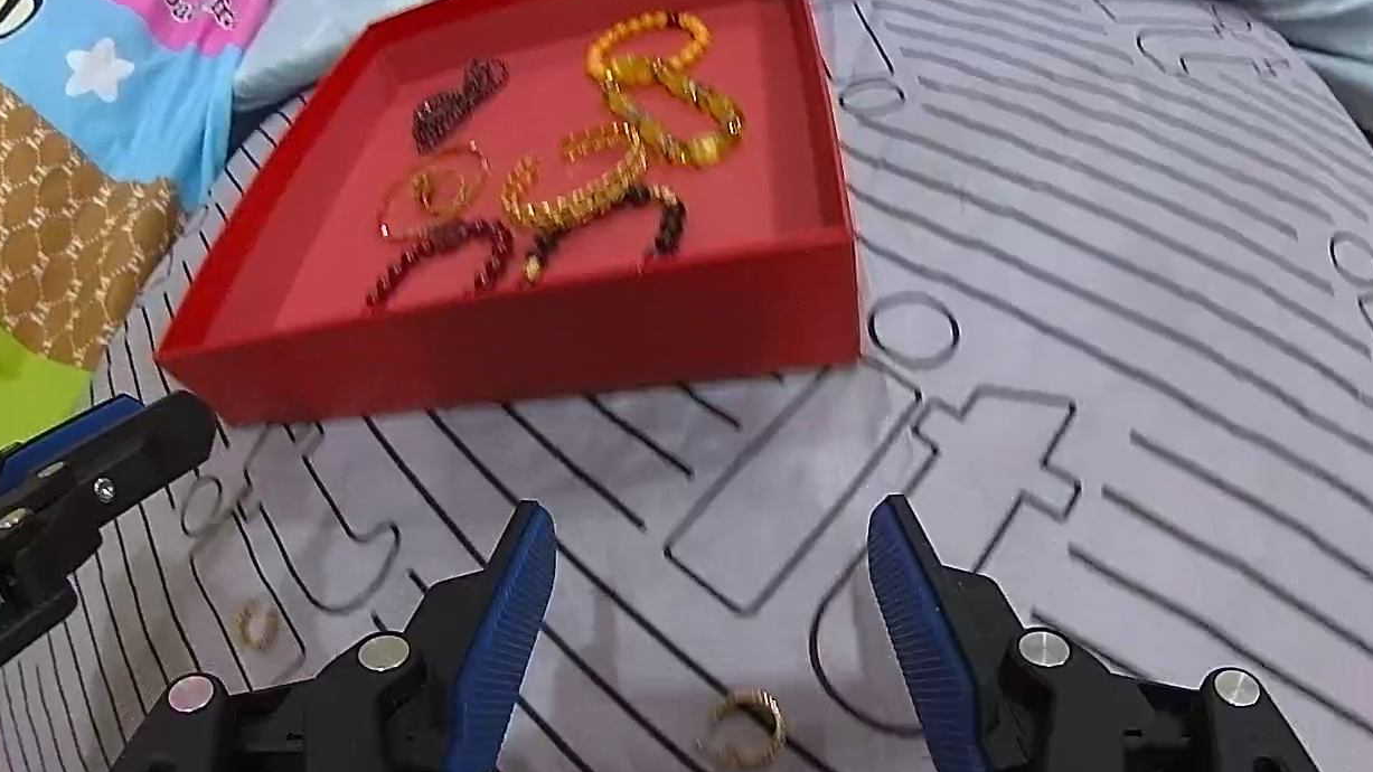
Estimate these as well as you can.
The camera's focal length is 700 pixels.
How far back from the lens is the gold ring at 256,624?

That's 17.8 centimetres.

